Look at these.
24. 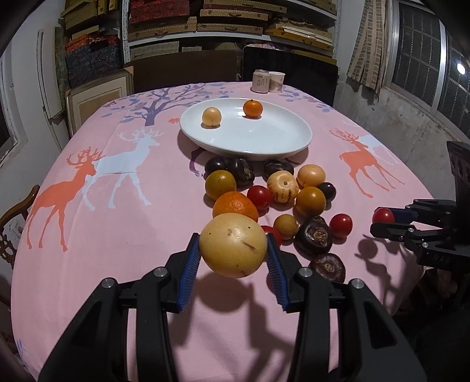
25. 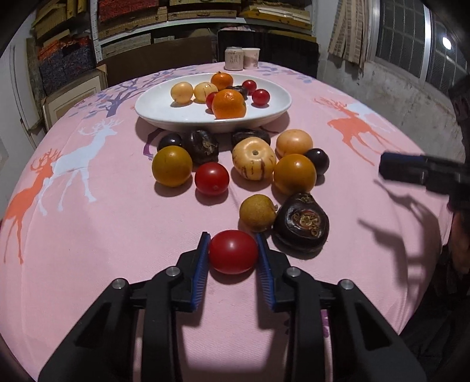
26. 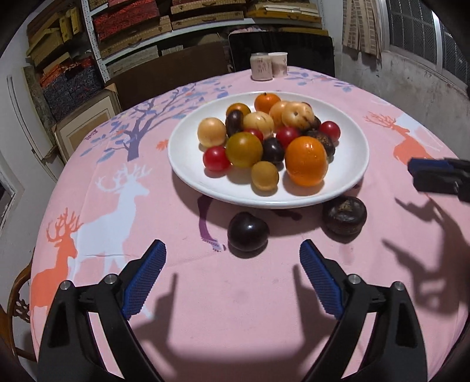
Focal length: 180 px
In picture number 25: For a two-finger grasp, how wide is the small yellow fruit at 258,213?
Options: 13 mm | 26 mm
26 mm
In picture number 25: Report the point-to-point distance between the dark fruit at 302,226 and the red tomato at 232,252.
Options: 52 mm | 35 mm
52 mm
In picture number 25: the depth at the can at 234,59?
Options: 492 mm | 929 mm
492 mm
